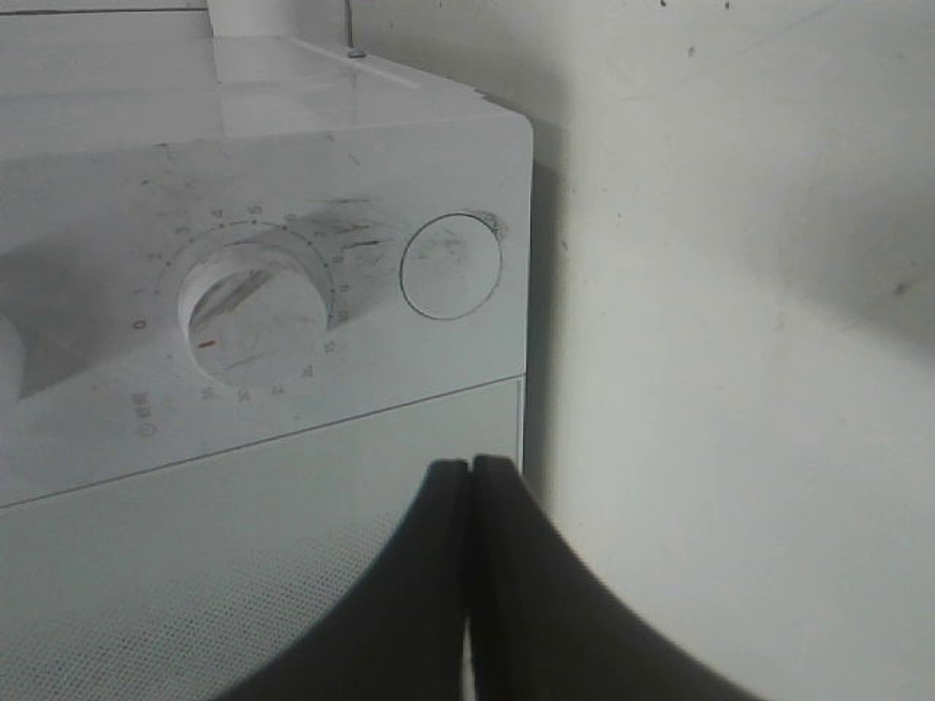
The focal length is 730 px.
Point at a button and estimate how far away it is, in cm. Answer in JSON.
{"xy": [450, 266], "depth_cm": 23.3}
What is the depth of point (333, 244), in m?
0.213
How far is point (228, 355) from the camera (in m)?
0.195
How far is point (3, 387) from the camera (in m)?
0.175
